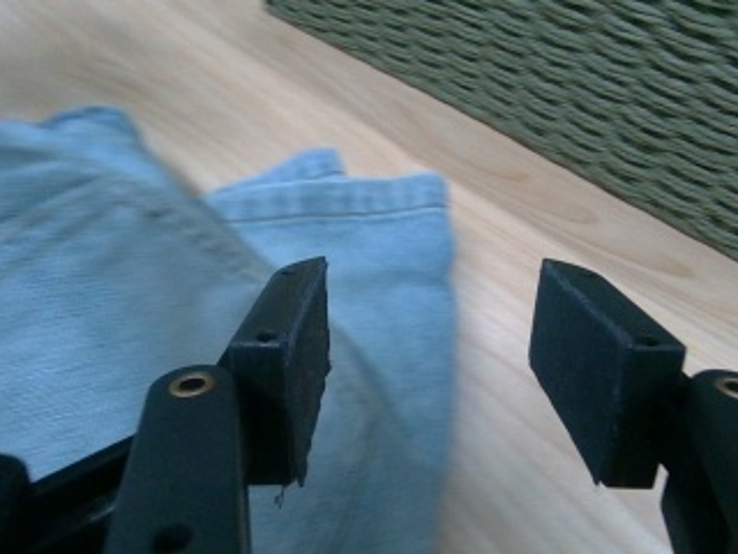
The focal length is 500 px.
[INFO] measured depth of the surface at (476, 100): 28.9 cm
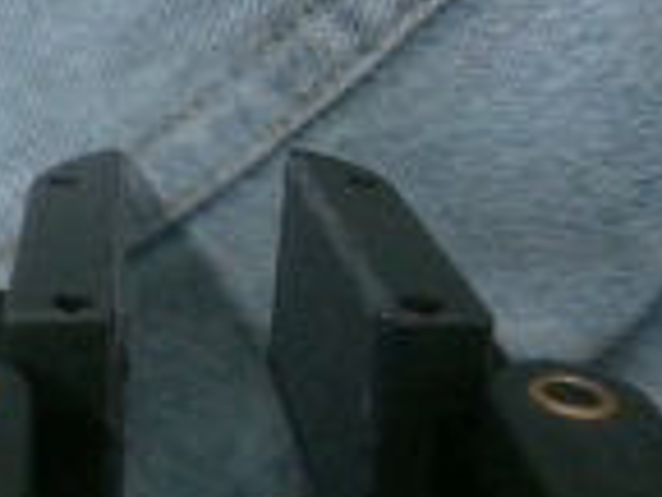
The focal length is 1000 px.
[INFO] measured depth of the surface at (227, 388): 10.6 cm
